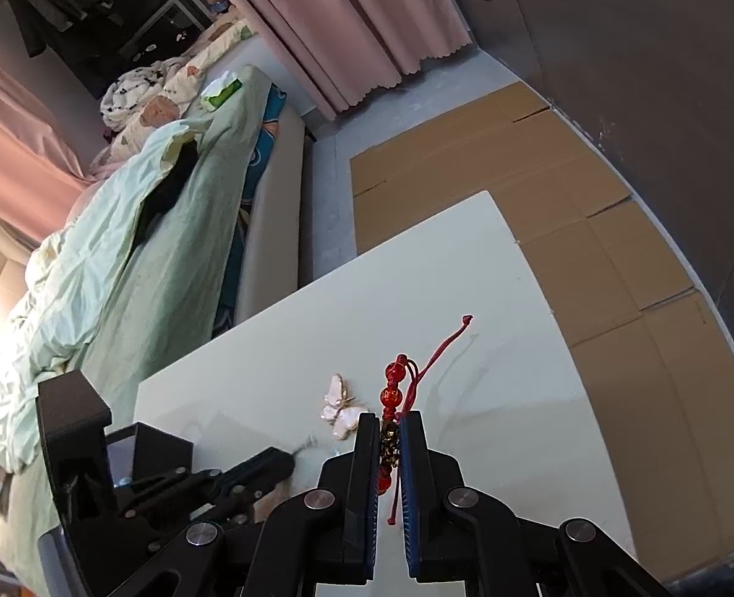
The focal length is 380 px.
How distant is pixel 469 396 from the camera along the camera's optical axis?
189 millimetres

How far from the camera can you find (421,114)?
125.6 cm

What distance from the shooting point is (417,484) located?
3.05 inches

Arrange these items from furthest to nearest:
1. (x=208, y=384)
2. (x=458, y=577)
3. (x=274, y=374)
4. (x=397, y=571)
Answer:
(x=208, y=384)
(x=274, y=374)
(x=397, y=571)
(x=458, y=577)

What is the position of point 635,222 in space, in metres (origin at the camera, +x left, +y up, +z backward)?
(-0.539, 0.167, -0.624)

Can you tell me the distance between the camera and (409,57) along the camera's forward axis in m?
1.318

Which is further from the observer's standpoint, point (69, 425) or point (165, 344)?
point (165, 344)

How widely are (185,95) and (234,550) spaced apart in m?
1.853

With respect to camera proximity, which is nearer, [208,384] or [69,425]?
[69,425]

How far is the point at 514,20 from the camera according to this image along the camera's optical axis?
31.16 inches

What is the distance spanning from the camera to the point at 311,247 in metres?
1.149

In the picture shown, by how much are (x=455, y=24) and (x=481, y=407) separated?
62.06 inches

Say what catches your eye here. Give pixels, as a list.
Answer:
- red bracelet (394, 392)

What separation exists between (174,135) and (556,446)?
2.910ft

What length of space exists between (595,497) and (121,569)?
0.203 m

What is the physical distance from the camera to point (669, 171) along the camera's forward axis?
0.471 meters

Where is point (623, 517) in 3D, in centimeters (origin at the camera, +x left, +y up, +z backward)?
(-10.8, -9.1, -11.4)

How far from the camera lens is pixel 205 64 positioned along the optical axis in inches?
51.67
